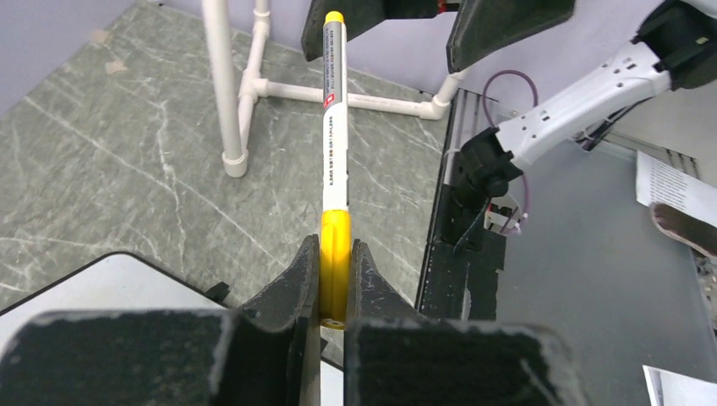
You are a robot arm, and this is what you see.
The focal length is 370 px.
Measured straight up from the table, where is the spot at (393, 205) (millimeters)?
roughly 0 millimetres
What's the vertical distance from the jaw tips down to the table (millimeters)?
roughly 377 millimetres
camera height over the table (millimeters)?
roughly 513 millimetres
